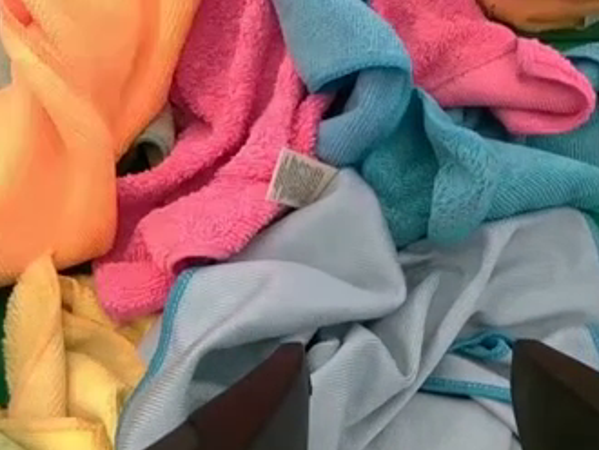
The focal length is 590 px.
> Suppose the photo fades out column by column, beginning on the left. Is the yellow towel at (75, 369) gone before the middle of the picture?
yes
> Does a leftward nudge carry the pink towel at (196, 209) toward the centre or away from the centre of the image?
away from the centre
